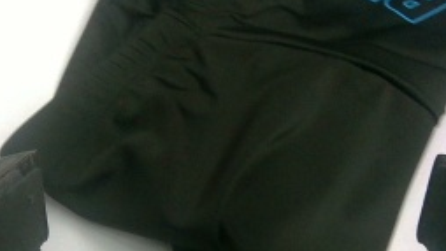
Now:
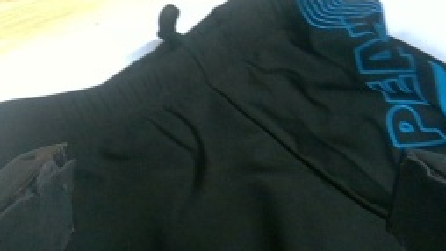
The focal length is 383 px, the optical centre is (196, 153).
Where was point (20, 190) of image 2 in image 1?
on the gripper
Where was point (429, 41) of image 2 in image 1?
out of view
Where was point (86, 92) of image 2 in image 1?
moved
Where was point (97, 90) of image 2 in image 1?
moved
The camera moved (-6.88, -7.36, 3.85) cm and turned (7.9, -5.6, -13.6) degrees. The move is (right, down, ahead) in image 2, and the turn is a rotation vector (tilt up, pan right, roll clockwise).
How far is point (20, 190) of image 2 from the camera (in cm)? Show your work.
Match in image 1: it moves with the camera, so can't triangulate
Depth by eye ≈ 7.2 cm
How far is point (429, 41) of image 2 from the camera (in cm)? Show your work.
Match in image 1: out of view, so can't triangulate
Depth by eye ≈ 34.9 cm
